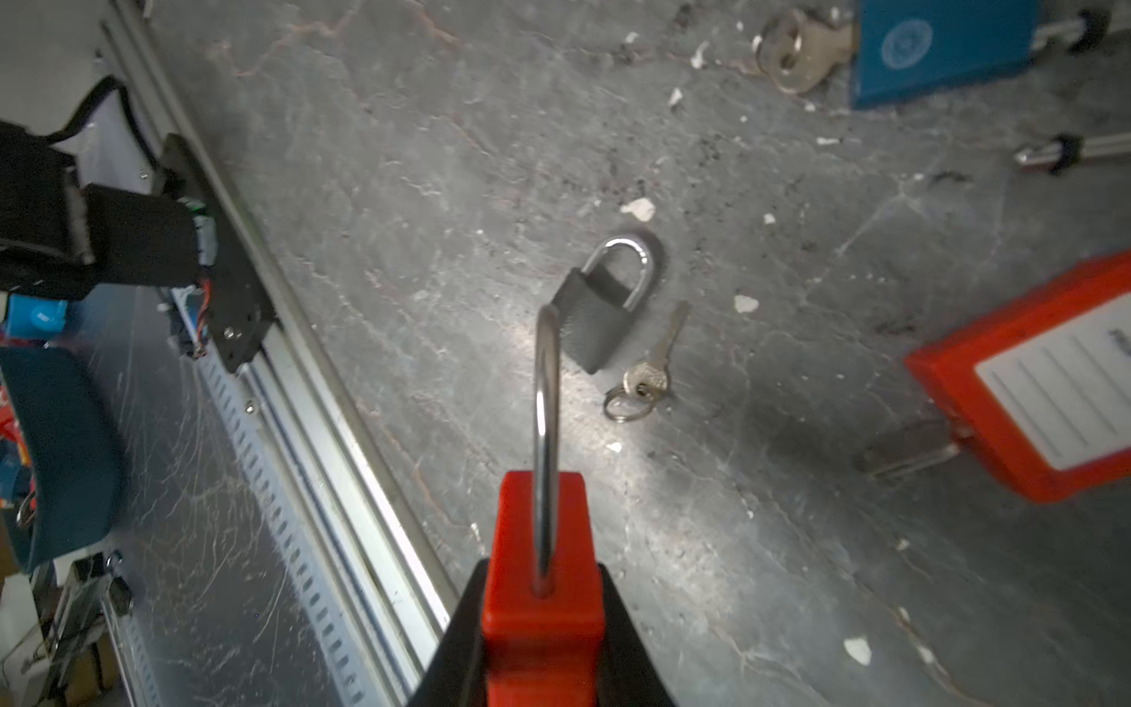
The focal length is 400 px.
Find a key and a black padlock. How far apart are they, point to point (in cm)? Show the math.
Key: at (803, 48), depth ≈ 12.3 cm
Black padlock: at (598, 317), depth ≈ 15.4 cm
Gap across the image ≈ 9.6 cm
Depth gap = 15.4 - 12.3 = 3.1 cm
Total distance = √(gap across the image² + depth gap²) = √(9.6² + 3.1²) = 10.1 cm
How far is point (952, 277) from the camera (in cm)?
11.4
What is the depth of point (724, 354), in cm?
14.4
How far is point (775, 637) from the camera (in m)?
0.14
